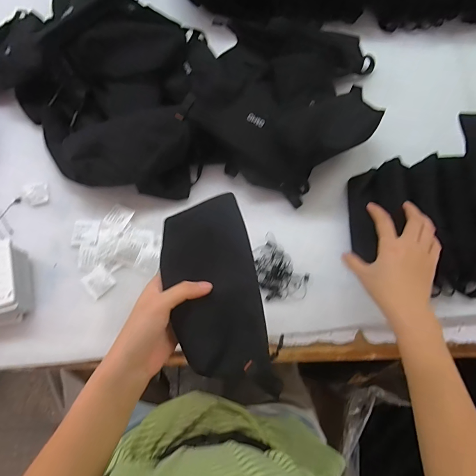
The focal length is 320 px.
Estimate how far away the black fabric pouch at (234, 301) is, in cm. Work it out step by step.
Endpoints: (227, 192), (272, 397)
True size ≈ 21.8 cm
Apparent size = sqrt((272 - 227)^2 + (397 - 192)^2) = 210 px
Distance from the camera = focal length * true size / apparent size = 320 * 21.8 / 210 = 33.2 cm
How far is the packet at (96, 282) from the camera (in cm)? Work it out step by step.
Endpoints: (87, 291), (110, 272)
True size ≈ 4.6 cm
Apparent size = sqrt((110 - 87)^2 + (291 - 272)^2) = 30 px
Distance from the camera = focal length * true size / apparent size = 320 * 4.6 / 30 = 49.1 cm
